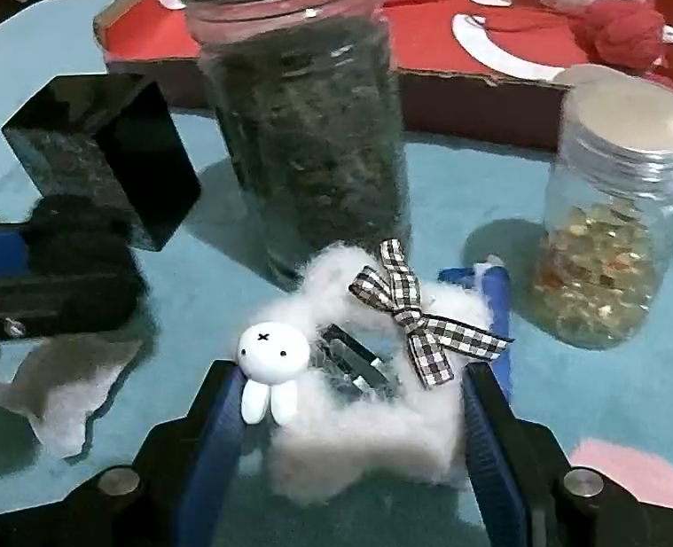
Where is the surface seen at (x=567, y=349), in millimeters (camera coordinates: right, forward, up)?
(75, 166, -26)

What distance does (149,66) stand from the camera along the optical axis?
0.898 feet

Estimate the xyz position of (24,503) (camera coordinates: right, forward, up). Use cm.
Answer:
(-10.7, 15.5, -8.1)

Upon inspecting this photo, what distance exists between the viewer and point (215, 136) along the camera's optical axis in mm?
279

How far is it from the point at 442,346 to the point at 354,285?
0.077ft

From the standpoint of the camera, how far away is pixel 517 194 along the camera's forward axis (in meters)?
0.216

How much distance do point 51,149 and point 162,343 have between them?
0.091 m

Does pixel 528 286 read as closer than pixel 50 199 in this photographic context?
No

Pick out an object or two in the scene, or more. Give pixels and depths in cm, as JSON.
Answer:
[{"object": "white tissue", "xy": [68, 386], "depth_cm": 17.2}, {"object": "white fluffy hair clip", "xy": [370, 408], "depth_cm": 10.6}, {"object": "red knot", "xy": [627, 27], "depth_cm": 24.4}]

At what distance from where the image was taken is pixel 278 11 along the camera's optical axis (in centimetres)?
11.6

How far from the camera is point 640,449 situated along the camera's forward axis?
139 mm

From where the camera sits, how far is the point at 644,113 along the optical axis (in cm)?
12.0

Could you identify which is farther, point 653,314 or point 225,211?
point 225,211

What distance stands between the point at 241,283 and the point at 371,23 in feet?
0.367

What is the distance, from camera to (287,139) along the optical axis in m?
0.144

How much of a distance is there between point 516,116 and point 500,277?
0.082 m

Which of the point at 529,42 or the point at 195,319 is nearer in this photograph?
the point at 195,319

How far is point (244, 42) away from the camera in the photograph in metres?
0.123
